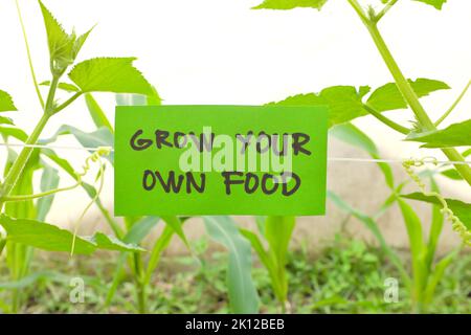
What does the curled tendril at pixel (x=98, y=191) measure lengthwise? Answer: around 0.11 meters
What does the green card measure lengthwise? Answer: around 0.22 meters
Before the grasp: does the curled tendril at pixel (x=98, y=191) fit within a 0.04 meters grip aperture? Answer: yes
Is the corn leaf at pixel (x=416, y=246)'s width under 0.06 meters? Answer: yes
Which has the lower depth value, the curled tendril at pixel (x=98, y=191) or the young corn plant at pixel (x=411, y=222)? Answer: the curled tendril
